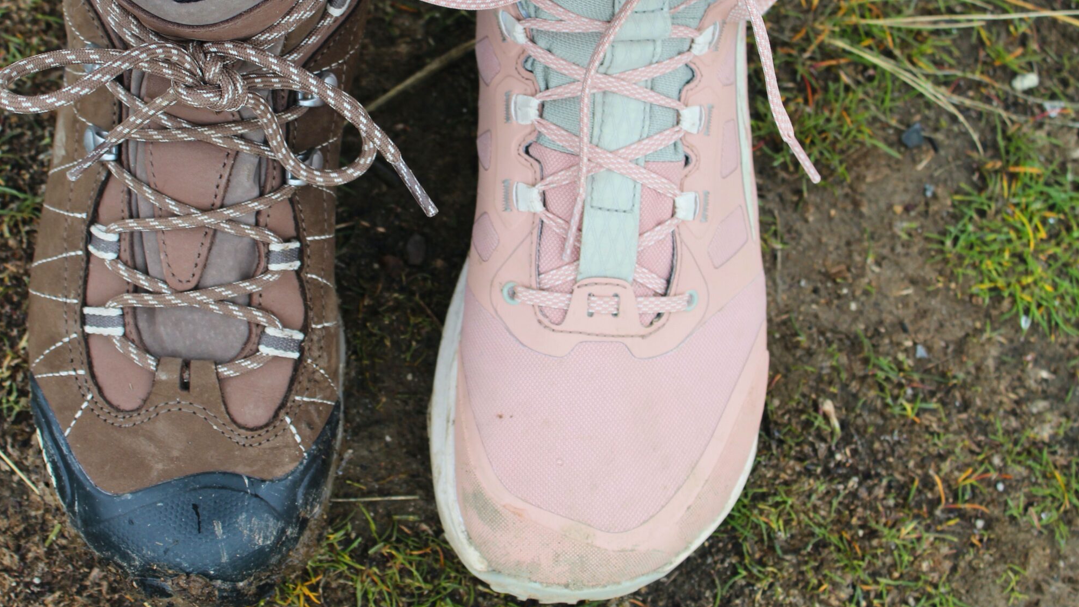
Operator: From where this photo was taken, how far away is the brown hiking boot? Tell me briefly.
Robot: Approximately 42.0cm.
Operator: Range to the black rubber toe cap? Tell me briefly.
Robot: 41.8cm from the camera.
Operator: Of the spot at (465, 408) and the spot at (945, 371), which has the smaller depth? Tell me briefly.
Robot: The spot at (465, 408) is closer.
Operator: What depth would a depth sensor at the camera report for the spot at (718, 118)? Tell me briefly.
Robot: The camera is 45.0cm from the spot at (718, 118).
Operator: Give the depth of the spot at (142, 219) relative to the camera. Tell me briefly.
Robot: Roughly 42.2cm.
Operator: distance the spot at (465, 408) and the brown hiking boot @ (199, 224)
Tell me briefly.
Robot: Roughly 11.1cm in a straight line.
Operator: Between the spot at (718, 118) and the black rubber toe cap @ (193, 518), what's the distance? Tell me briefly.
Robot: Roughly 22.4cm.
